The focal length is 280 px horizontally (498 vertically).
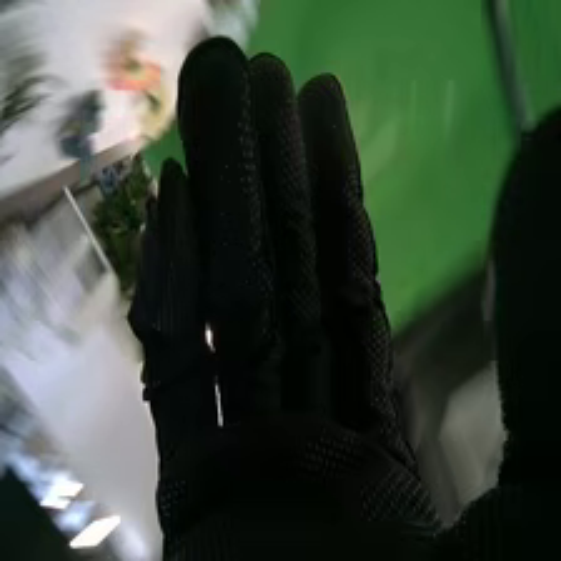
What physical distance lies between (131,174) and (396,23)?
2371 mm

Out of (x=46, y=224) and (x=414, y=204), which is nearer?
(x=414, y=204)

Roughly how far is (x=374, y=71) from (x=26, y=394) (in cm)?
344.6

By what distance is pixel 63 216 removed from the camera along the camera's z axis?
2386mm

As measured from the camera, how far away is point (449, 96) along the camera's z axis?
125.8 centimetres

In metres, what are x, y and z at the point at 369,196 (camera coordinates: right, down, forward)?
(0.402, -0.215, 1.319)

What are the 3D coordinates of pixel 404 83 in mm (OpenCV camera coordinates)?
(533, -482, 1239)

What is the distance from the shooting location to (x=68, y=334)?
8.507 feet

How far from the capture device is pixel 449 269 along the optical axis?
1376 millimetres

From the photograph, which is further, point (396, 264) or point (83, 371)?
point (83, 371)

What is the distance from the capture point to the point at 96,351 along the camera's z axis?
266.4cm

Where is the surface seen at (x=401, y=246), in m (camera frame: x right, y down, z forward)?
(0.571, -0.086, 1.360)

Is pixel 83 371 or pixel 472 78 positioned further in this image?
pixel 83 371

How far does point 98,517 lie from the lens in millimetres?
3026

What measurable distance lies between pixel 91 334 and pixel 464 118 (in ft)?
9.951

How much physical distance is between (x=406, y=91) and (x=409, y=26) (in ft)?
0.483

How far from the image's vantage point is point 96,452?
9.430ft

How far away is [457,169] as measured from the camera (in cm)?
131.1

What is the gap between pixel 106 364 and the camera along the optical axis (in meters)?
2.693

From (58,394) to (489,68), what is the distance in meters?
3.630

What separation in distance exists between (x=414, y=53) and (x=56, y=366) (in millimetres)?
3258
